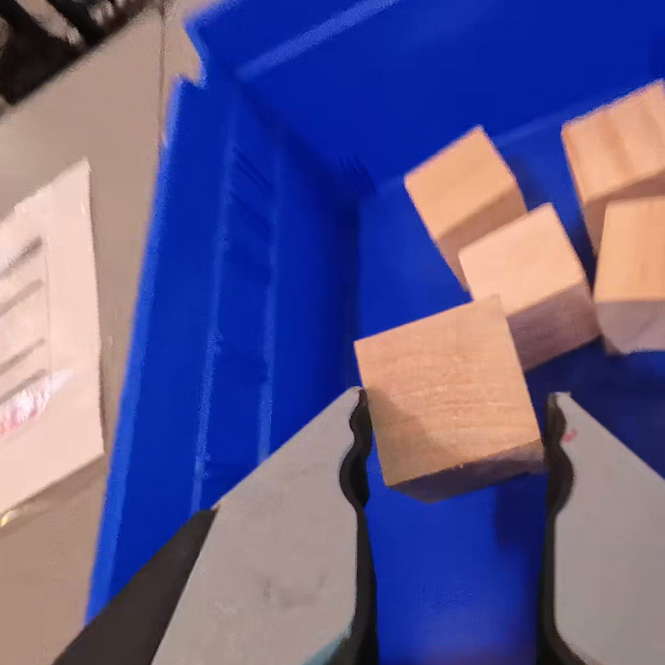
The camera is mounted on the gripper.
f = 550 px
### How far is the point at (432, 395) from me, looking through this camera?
I'd say 13.1 centimetres.

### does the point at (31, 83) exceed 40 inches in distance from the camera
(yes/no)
yes

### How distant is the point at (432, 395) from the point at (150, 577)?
Roughly 7.3 centimetres in a straight line.

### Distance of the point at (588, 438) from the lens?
10.0 centimetres or so.

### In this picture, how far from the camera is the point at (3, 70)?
I'd estimate 263.7 centimetres.

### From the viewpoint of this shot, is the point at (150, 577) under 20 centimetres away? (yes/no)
yes

